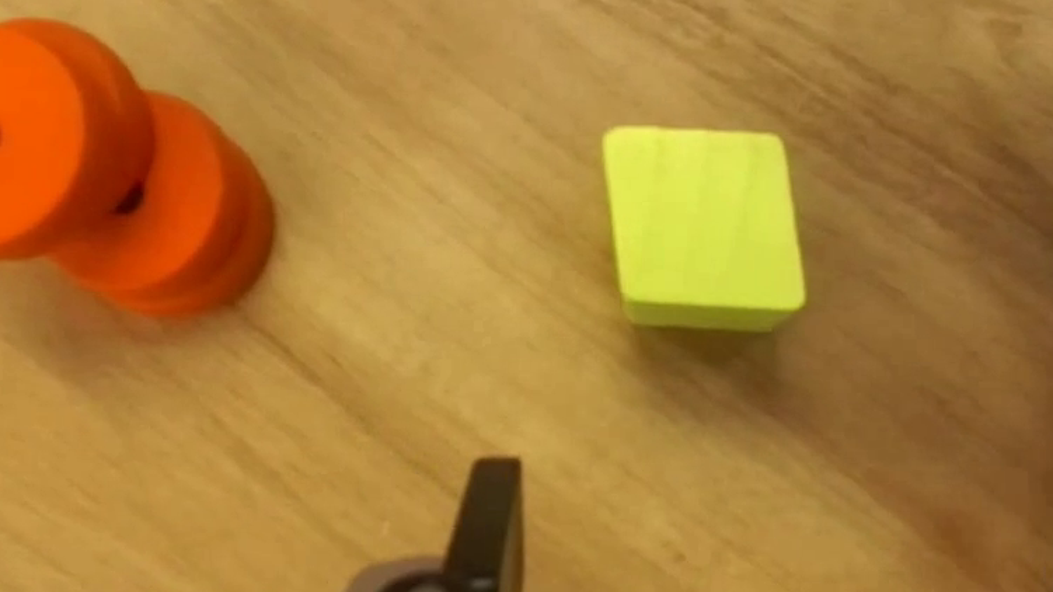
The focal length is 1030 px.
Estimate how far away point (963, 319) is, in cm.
19.2
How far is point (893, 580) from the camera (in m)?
0.190
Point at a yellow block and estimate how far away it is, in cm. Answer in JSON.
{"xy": [700, 183], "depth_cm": 16.1}
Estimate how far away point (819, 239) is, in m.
0.194
